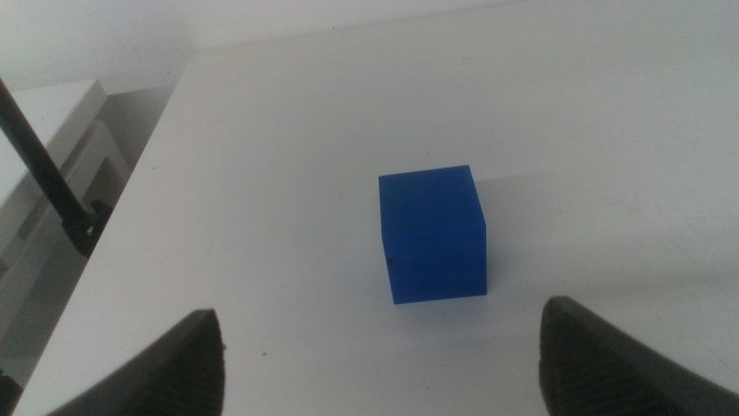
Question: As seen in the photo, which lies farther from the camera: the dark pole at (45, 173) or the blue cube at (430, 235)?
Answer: dark pole

